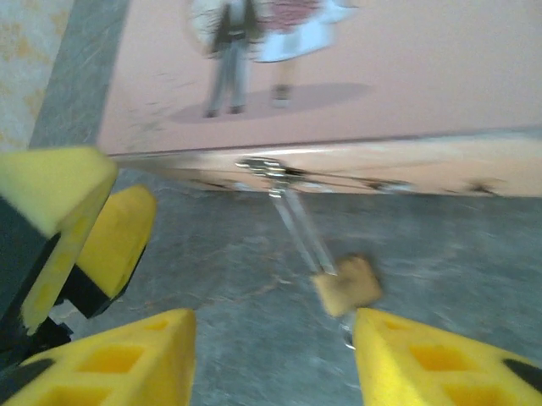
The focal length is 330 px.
- distance from fingertips to the pink tin near 381,85: 0.086m.
